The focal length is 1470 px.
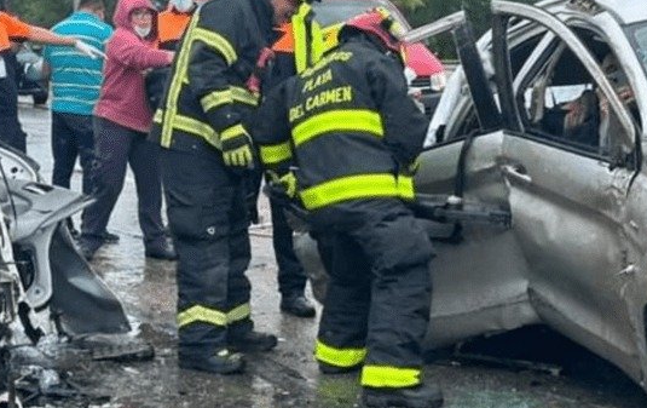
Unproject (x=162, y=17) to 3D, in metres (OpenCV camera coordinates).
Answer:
(-1.00, -1.16, 9.10)

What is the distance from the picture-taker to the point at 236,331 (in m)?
6.72

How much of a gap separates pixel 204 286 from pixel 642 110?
212 cm

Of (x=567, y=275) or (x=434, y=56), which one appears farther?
(x=434, y=56)

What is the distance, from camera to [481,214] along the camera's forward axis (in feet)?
19.0

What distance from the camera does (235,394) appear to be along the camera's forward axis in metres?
5.94

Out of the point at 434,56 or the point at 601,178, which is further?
the point at 434,56

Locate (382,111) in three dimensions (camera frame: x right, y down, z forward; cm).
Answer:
(23, -36, 575)

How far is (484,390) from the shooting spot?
236 inches

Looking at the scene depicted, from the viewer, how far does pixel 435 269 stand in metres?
6.23

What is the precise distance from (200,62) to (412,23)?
24.5 ft

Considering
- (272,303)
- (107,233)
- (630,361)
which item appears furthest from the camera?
(107,233)

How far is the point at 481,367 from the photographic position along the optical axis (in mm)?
6379

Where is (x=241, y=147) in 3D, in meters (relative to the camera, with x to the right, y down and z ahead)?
(-0.34, -0.23, 6.04)

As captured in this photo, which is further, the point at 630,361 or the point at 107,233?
the point at 107,233

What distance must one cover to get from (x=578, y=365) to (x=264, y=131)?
1.67 m

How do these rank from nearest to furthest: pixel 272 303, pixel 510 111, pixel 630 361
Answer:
pixel 630 361 → pixel 510 111 → pixel 272 303

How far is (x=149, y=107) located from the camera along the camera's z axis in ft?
28.8

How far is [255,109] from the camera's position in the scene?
6263mm

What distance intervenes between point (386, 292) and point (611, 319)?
92cm

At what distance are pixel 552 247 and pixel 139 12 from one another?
4104 millimetres

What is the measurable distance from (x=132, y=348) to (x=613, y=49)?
2539mm

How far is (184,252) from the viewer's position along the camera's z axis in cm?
630
